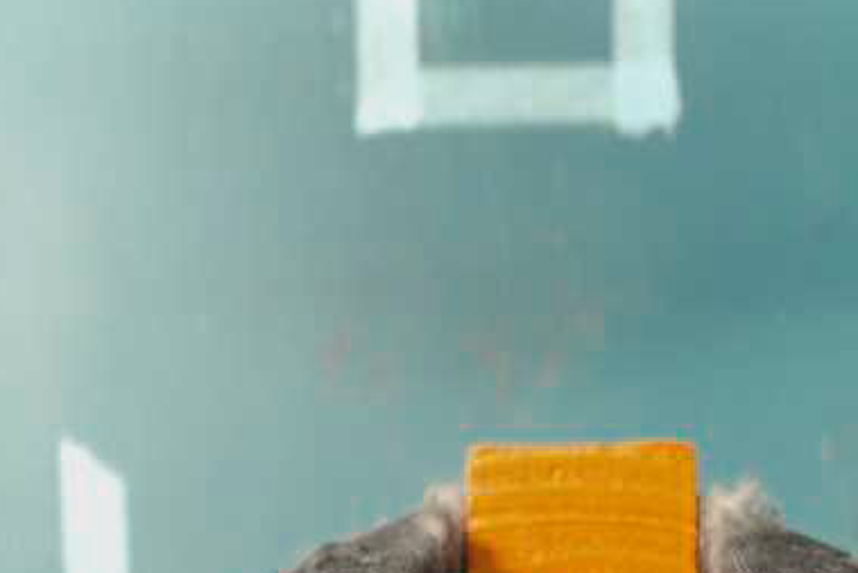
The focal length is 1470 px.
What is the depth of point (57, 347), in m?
0.295
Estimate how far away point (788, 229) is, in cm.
30.3
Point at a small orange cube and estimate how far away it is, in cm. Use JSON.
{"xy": [580, 556], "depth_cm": 13.9}
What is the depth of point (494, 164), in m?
0.303
